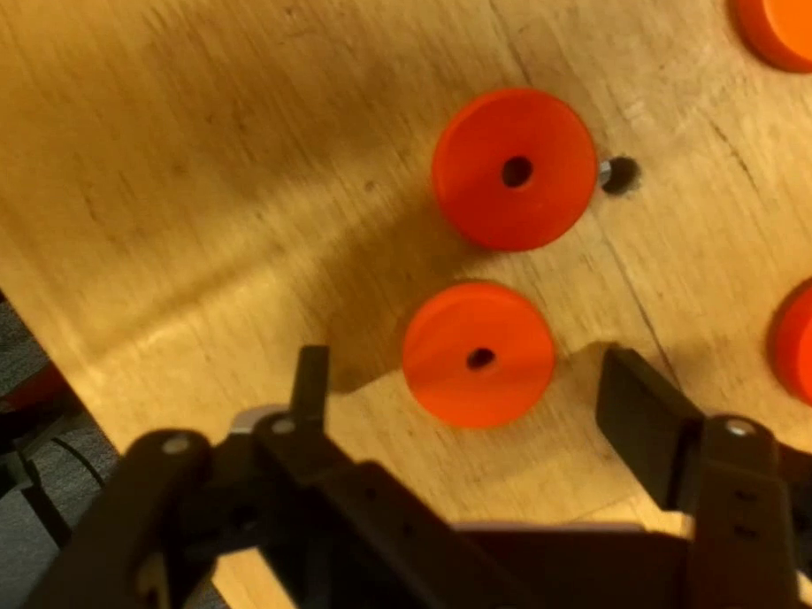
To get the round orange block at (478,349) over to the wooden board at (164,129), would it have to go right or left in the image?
left
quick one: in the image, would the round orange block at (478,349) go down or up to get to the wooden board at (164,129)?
up
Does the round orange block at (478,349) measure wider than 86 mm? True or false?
false
